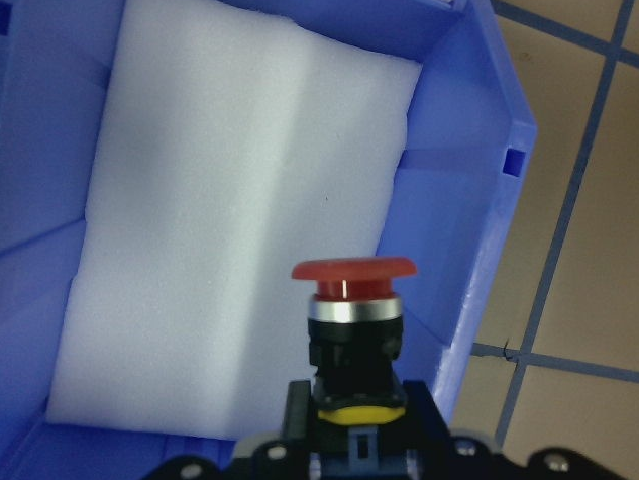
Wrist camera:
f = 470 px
The distance from the surface at <77, 260> to the surface at <520, 391> is 0.343 m.
In camera coordinates, the surface at <77, 260> has a depth of 0.275 m.
The camera is separated from the surface at <520, 391> by 0.380 m.
